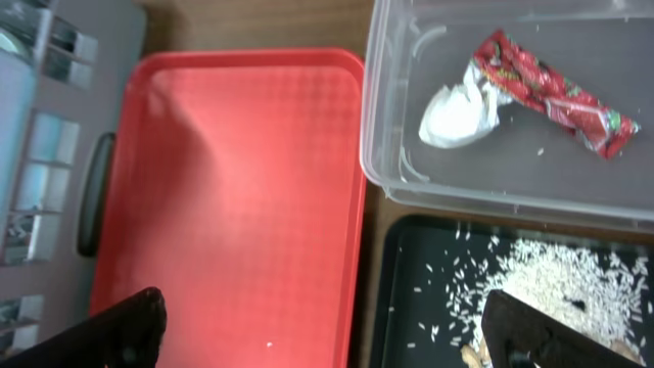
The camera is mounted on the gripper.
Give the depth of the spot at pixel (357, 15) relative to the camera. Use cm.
Roughly 34 cm.
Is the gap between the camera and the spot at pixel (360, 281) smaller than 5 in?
no
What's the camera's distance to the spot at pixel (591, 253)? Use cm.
26 cm.
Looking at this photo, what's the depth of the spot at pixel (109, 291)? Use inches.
About 15 in.
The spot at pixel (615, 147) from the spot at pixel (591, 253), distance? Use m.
Best guess: 0.09 m.
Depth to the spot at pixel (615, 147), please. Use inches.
10 in, roughly.
